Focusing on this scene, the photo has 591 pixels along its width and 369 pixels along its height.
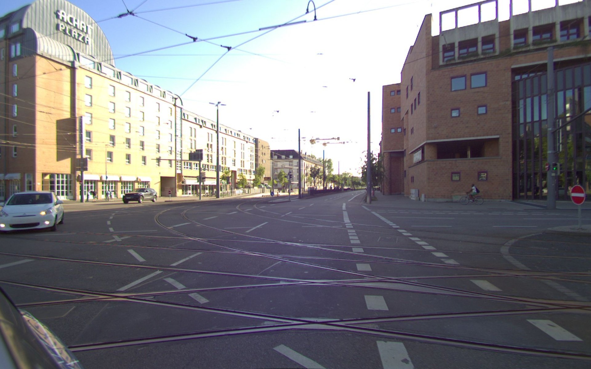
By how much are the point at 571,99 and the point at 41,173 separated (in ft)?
198

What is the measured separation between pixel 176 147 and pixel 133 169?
14001 mm

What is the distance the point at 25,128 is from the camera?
41.5m

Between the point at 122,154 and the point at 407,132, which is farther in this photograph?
the point at 122,154

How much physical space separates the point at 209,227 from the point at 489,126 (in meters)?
30.6

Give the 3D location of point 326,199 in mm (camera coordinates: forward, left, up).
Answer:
(71584, -8253, -3526)

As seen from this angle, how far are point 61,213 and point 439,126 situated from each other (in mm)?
33519

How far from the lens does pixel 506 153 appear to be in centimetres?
3019

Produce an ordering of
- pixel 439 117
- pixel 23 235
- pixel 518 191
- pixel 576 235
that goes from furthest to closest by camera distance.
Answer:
pixel 439 117, pixel 518 191, pixel 23 235, pixel 576 235

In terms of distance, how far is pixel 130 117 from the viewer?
5680 centimetres

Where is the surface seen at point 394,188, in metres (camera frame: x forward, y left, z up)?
(64.20, -21.69, -1.12)

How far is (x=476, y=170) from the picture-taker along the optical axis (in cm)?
3138

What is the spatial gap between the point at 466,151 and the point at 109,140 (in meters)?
54.3

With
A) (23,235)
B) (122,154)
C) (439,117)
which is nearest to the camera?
(23,235)

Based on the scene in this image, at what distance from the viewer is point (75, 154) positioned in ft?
151

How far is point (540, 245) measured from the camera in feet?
23.5

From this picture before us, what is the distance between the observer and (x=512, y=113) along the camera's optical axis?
30.5 metres

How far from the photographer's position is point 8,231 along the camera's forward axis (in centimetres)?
1179

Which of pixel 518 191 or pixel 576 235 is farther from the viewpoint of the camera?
pixel 518 191

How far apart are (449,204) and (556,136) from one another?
11873 mm

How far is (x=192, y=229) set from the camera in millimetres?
11641

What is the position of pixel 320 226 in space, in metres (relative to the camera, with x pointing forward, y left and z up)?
(12.20, -1.19, -1.65)

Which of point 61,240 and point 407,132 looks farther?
point 407,132
